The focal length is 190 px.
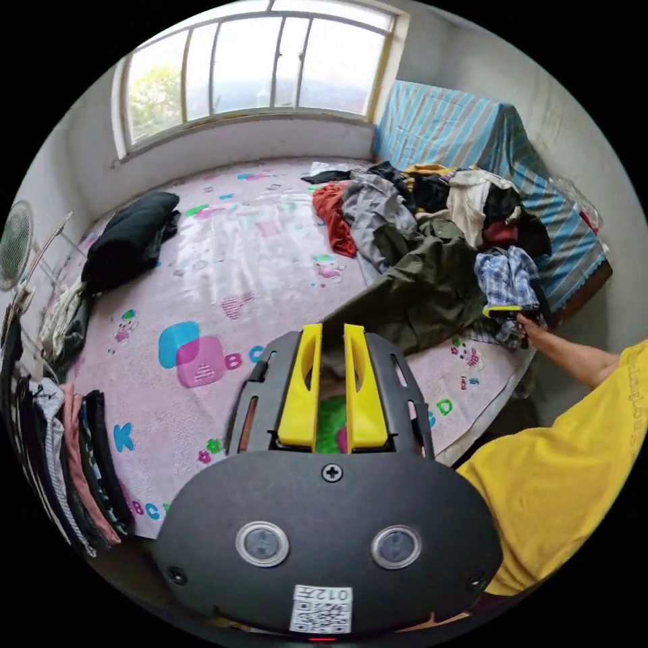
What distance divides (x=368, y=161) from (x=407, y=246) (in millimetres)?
1927

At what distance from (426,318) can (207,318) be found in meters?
0.628

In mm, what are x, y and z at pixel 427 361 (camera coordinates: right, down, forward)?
(289, 92, 493)

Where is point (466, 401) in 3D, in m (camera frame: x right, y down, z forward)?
(0.400, 0.205, 0.430)

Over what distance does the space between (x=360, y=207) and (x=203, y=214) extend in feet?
2.558

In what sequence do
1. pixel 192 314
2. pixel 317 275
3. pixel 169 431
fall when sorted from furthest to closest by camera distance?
1. pixel 317 275
2. pixel 192 314
3. pixel 169 431

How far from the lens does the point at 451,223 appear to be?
0.613 meters

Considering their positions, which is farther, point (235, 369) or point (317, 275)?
point (317, 275)

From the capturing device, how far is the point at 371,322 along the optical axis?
1.582 feet

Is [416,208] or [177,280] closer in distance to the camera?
[177,280]

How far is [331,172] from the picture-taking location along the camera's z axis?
44.33 inches

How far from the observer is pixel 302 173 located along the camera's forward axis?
115.5cm

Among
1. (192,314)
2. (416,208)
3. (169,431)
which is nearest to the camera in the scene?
(169,431)

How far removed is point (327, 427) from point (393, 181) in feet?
3.660

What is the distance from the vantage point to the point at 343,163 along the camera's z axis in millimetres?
1432

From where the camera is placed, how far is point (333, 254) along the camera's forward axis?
2.202 feet

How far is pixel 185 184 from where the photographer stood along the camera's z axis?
102.6 centimetres

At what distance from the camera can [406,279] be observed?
47.5 cm

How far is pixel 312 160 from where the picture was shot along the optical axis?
1.403 meters

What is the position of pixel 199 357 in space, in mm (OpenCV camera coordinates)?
(-321, 72, 420)

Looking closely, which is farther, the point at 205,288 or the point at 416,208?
the point at 416,208

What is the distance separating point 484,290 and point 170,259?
1.253m

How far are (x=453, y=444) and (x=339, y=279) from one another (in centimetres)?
58.4
